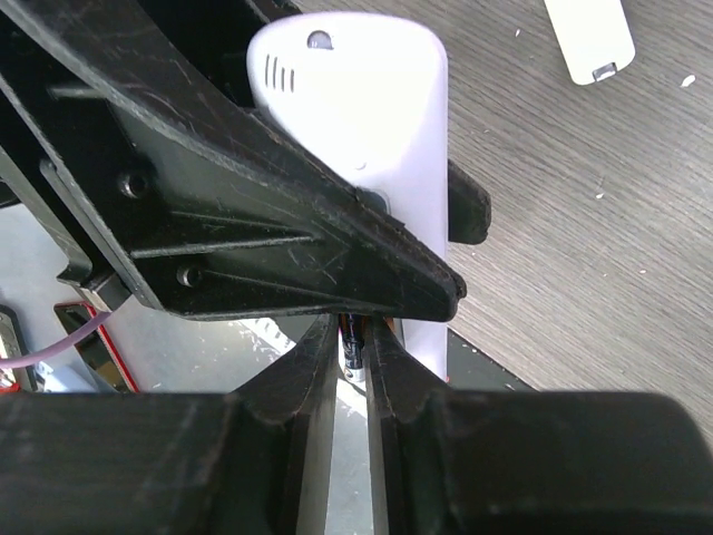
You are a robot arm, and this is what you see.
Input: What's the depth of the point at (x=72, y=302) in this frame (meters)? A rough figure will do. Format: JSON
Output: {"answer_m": 0.51}
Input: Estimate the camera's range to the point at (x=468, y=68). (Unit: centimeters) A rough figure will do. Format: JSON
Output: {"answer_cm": 23}
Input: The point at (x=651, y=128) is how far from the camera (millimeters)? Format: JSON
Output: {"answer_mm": 208}
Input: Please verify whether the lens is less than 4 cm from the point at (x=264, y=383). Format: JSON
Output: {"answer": false}
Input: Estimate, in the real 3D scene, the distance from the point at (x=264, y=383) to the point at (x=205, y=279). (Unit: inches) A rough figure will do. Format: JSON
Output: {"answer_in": 2}
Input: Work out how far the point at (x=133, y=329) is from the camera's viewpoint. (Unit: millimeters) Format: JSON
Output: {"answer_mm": 479}
